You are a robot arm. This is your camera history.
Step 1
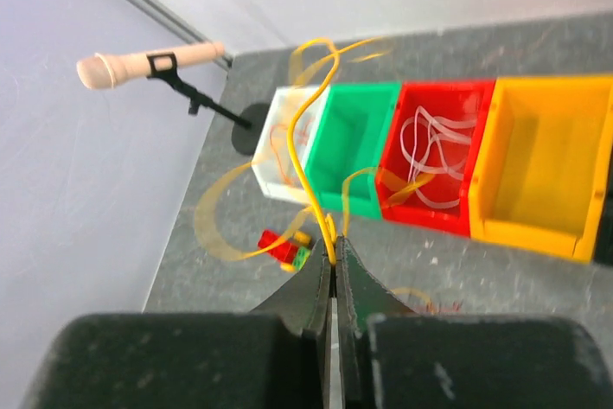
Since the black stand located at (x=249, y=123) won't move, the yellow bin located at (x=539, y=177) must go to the left in the image to meet it.
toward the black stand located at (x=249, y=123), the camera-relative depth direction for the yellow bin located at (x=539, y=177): farther
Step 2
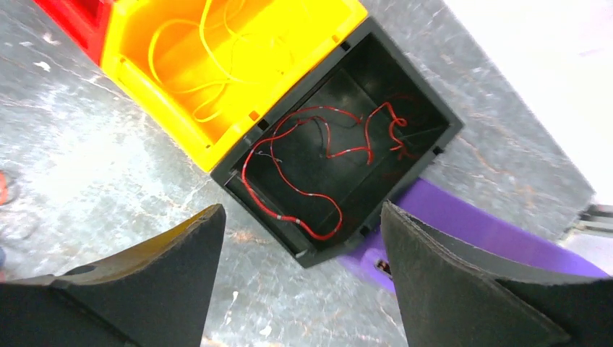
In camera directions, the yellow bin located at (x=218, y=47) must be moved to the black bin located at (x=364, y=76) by 5.5 in to the right, 1.0 in down and 0.2 in forward.
